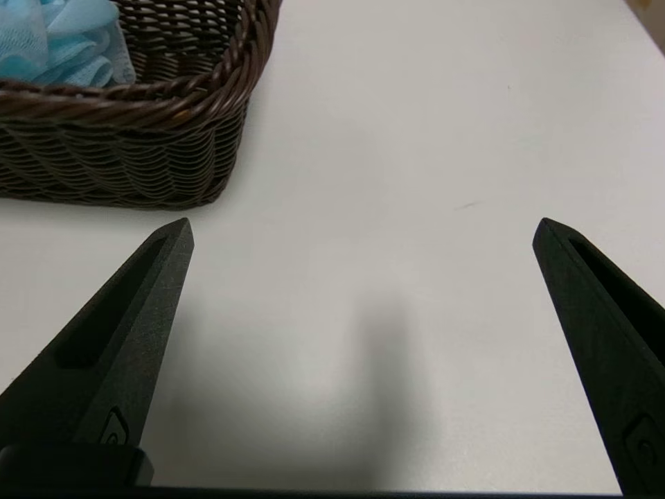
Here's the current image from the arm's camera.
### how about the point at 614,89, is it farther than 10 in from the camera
Yes

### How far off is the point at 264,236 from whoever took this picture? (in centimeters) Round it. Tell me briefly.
The distance between the lens and the point at 264,236 is 26 cm.

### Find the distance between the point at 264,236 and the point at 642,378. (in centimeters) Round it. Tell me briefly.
A string stretched from the point at 264,236 to the point at 642,378 would measure 20 cm.

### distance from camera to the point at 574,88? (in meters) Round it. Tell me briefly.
The z-distance from the camera to the point at 574,88 is 0.38 m.

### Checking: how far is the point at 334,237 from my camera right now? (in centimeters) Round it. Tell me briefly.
In camera coordinates, the point at 334,237 has a depth of 26 cm.

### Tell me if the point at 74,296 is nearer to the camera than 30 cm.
Yes

